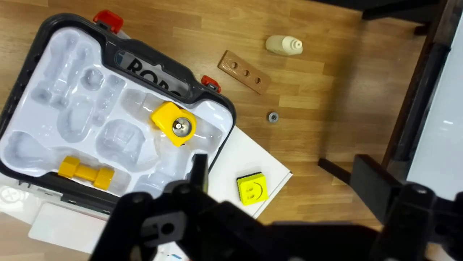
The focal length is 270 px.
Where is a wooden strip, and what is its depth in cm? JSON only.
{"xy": [249, 81], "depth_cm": 56.7}
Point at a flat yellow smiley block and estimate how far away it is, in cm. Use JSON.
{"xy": [253, 189], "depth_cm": 48.5}
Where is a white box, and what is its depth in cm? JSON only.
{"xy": [47, 132], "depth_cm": 35.1}
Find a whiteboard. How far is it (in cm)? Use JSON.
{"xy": [441, 145], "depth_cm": 44.9}
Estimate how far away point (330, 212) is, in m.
0.733
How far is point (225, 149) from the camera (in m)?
0.477
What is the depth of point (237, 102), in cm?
57.5
